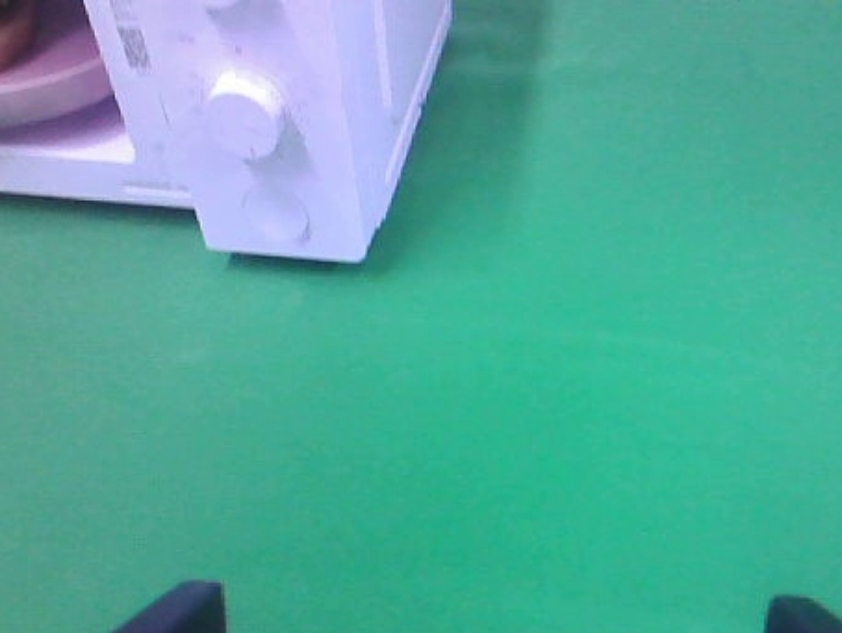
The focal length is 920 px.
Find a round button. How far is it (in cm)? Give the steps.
Position in the image: (245, 106)
Opposite edges: (230, 151), (262, 78)
Size in pixels = √((262 − 230)² + (151 − 78)²) = 80 px
Physical size ≈ 3.9 cm
Depth = focal length × physical size / size in pixels = 920 × 3.9 / 80 = 44.9 cm
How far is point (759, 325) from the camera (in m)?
0.507
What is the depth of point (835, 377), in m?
0.482
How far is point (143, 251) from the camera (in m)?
0.545
